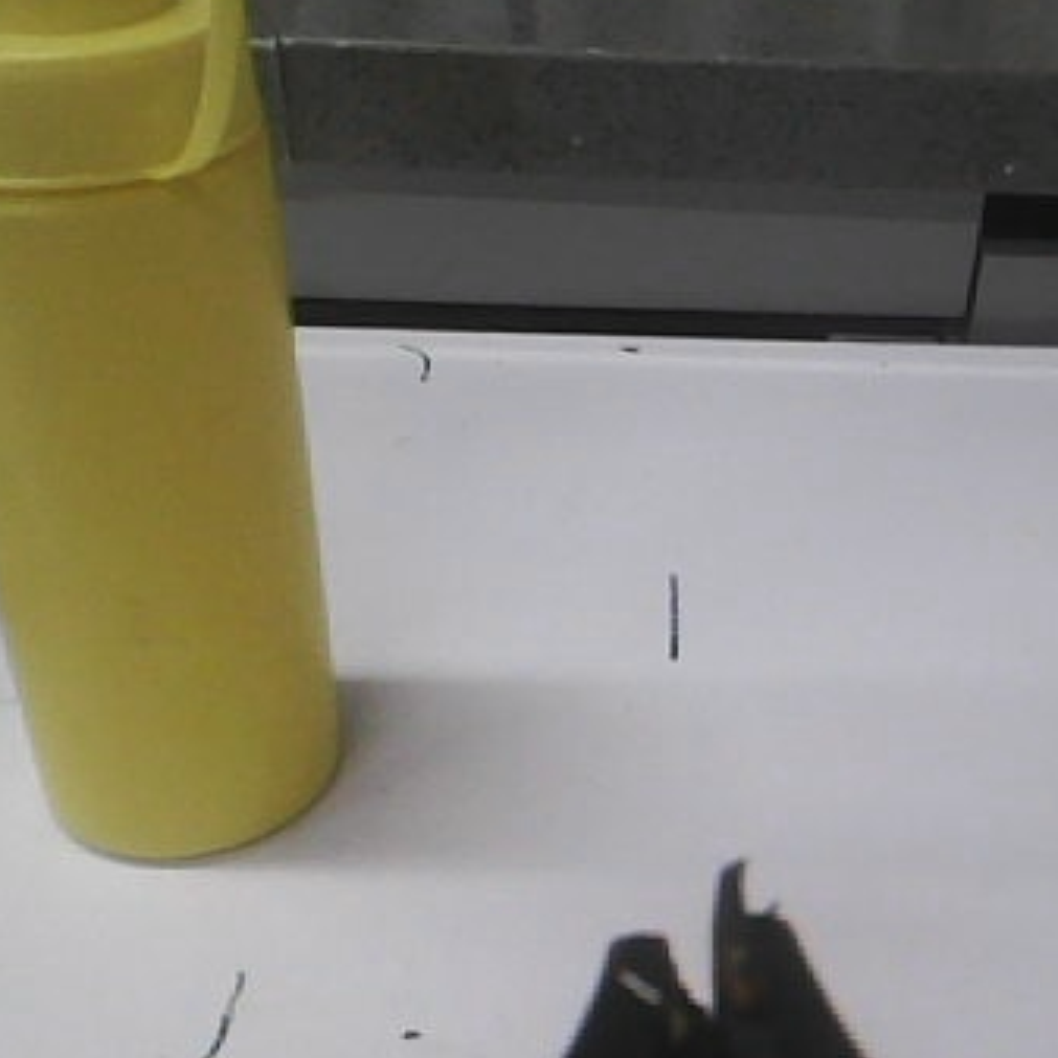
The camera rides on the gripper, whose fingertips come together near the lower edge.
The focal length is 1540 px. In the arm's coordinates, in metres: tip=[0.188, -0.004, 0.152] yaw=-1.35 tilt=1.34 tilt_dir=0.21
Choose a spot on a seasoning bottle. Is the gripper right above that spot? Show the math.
Seasoning bottle: pixel (108, 444)
Spot straight below the gripper: below the picture
Error right in the picture ~ -0.099 m
Error up in the picture ~ 0.154 m
Picture right, in the arm's axes = (cos(yaw), sin(yaw)) = (cos(-1.35), sin(-1.35)) = (0.219, -0.976)
Picture up, in the arm's axes = (-sin(yaw), cos(yaw)) = (0.976, 0.219)
Move = error right * picture right + error up * picture up = -0.099 * (0.219, -0.976) + 0.154 * (0.976, 0.219) = (0.129, 0.130) m
New position = tip + move = (0.188, -0.004) + (0.129, 0.130) = (0.317, 0.126) m
Distance to move = sqrt(0.129**2 + 0.130**2) = 0.183 m
Lined up (within 0.02 m)? 0.183 >= 0.02, so no
